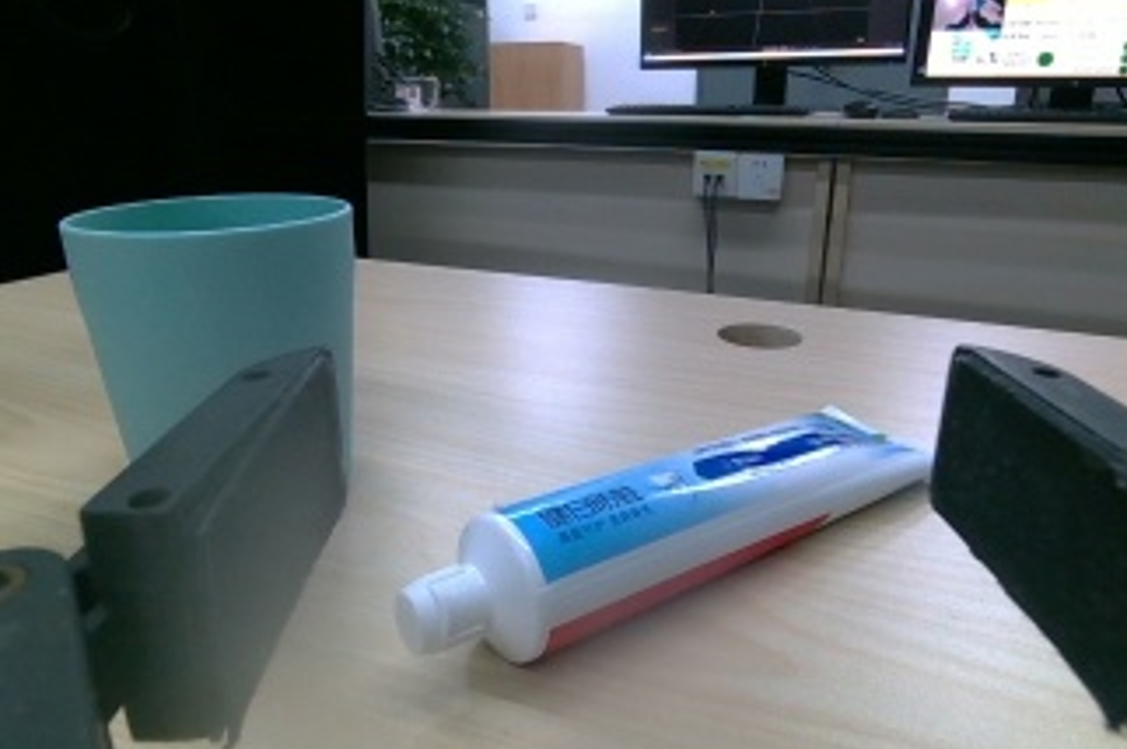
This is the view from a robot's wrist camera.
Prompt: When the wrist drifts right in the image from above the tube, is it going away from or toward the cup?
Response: away from

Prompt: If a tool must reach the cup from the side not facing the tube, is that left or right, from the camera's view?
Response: left

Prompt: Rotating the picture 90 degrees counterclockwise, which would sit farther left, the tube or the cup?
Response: the cup

